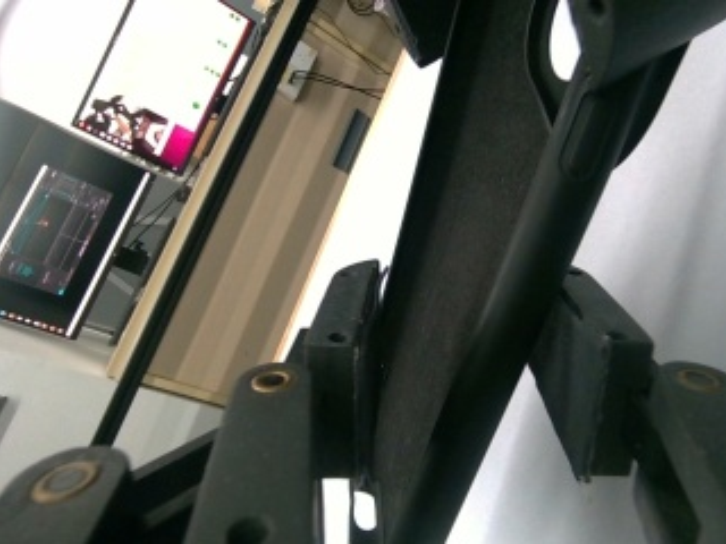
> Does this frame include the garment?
No.
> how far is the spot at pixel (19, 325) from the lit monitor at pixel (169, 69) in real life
About 1.0 metres.
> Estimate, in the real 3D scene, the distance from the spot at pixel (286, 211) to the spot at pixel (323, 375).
About 1.5 metres.
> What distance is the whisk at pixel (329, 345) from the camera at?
No whisk in this image.
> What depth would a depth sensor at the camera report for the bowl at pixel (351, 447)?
Can't see any bowl.
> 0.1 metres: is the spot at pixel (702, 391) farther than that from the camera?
No.
